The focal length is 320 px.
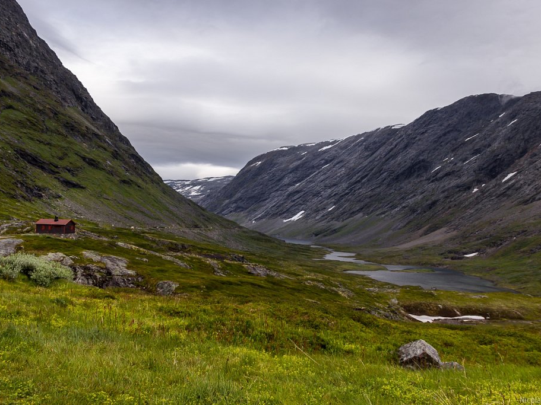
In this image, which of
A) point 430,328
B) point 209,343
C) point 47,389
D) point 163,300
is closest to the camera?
point 47,389

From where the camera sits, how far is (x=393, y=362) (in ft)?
40.9

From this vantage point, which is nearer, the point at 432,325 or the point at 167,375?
the point at 167,375

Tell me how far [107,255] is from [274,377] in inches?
2195

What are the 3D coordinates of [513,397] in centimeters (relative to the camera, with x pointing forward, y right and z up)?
(686, 525, -423)

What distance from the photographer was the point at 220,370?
28.0 feet

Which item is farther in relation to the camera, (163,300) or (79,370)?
(163,300)

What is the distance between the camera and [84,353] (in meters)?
8.47

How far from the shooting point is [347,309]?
2533cm

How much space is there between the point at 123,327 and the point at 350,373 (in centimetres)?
828

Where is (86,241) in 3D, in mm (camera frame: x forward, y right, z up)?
(70790, -39787, -8603)

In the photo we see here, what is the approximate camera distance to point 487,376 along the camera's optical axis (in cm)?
1011

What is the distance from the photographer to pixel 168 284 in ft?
155

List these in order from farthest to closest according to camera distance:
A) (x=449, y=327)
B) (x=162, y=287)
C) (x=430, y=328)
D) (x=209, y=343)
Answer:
(x=162, y=287), (x=449, y=327), (x=430, y=328), (x=209, y=343)

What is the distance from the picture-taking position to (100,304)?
631 inches

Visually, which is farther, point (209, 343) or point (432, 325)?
point (432, 325)

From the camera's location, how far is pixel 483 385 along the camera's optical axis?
8168 millimetres

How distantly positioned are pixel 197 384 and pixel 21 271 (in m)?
23.0

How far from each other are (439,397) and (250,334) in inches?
323

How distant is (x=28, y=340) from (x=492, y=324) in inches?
3590

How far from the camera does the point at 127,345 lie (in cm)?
994

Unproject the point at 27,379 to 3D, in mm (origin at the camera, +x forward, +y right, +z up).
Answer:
(6470, -4800, -3521)

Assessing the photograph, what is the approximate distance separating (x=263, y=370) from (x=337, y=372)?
2181mm
